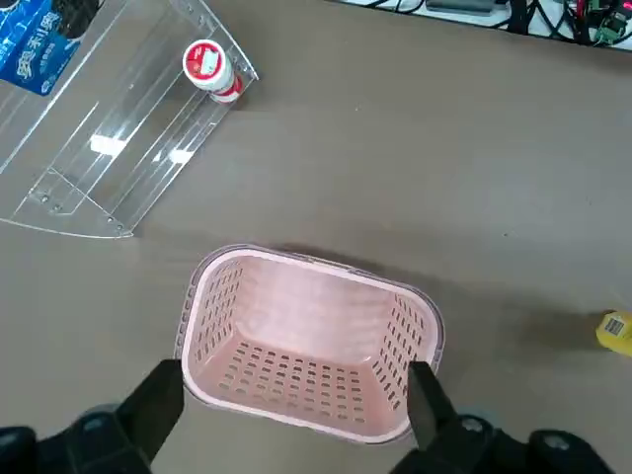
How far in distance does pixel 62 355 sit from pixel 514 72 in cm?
84.7

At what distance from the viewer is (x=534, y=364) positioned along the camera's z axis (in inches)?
24.47

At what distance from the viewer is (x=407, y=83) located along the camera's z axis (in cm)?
57.7

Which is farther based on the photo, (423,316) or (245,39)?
(245,39)

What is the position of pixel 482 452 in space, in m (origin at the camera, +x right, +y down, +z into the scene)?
(0.037, 0.047, 0.086)

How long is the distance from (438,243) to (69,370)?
2.095 feet

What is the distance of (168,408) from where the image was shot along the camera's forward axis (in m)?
0.126

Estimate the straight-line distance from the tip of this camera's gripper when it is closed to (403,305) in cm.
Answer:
41.1

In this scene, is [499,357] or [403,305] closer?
[403,305]

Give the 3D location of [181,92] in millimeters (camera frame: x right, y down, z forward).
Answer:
(-206, -227, 575)

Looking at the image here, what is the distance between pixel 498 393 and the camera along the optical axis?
24.70 inches

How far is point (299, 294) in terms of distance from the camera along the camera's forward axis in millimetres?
603

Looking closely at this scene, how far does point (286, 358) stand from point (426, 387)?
50.1 centimetres

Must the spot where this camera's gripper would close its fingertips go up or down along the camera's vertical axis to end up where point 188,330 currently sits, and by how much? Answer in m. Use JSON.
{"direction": "down", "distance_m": 0.050}

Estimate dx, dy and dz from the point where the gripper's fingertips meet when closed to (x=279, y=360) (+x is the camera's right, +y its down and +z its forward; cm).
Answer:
(-4.9, 12.8, 42.1)

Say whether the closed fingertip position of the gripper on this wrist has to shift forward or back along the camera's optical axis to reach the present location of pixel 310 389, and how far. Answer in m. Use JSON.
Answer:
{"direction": "forward", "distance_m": 0.367}

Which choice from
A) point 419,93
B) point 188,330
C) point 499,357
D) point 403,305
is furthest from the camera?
point 499,357

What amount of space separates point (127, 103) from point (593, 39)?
0.705 m

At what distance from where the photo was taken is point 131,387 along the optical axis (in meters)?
0.632

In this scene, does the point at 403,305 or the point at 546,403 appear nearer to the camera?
the point at 403,305

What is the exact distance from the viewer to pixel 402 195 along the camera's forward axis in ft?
1.952

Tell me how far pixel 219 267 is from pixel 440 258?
0.348 metres

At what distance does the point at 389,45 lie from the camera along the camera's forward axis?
57.1 centimetres

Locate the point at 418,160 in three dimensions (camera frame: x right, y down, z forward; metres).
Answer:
(0.155, -0.126, 0.589)

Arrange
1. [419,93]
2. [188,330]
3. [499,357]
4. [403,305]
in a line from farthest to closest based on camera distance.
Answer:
1. [499,357]
2. [419,93]
3. [403,305]
4. [188,330]

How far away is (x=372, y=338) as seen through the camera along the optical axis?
1.986 feet

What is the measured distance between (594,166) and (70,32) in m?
0.704
